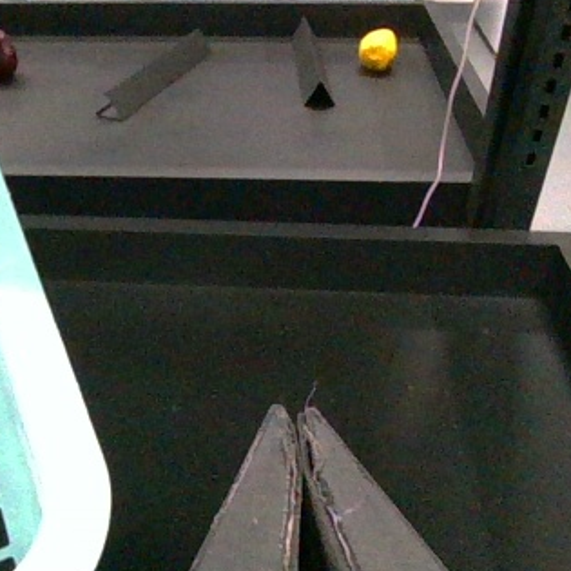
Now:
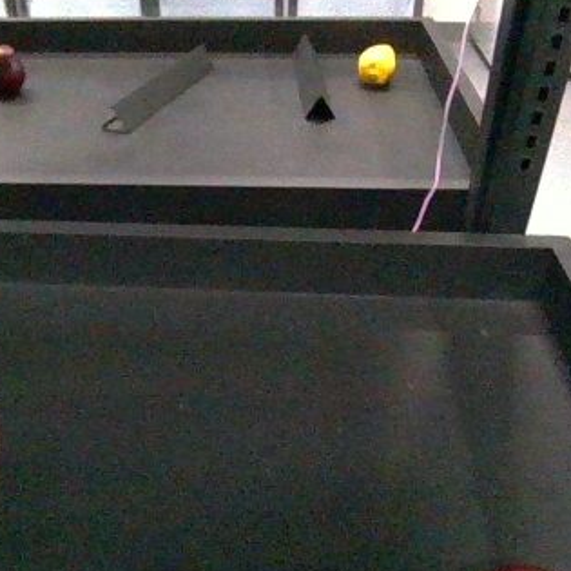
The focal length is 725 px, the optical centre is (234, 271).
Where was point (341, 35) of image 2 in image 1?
[341, 18]
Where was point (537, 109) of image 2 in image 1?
[544, 102]
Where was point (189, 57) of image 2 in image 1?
[185, 40]
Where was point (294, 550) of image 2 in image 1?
hidden
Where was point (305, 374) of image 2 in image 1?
[304, 375]
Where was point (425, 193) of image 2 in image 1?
[427, 186]
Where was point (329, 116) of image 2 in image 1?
[328, 104]
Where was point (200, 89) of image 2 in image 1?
[197, 74]
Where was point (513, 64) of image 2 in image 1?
[521, 55]
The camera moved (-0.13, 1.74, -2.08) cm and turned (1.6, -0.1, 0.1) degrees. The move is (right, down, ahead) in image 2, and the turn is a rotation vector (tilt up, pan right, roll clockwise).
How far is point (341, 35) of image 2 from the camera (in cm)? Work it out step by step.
In image 1: (341, 18)
Lens distortion: small
Corrected for the turn = (341, 18) rotated by (-1.6, 0.1, -0.1) degrees = (341, 40)
Disparity in y = 40 - 35 = 5 px, too small to triangulate
Depth by eye ~ 152.5 cm
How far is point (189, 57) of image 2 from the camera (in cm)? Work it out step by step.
In image 1: (185, 40)
Lens distortion: small
Corrected for the turn = (185, 40) rotated by (-1.6, 0.1, -0.1) degrees = (186, 62)
Disparity in y = 62 - 57 = 5 px, too small to triangulate
Depth by eye ~ 144.9 cm
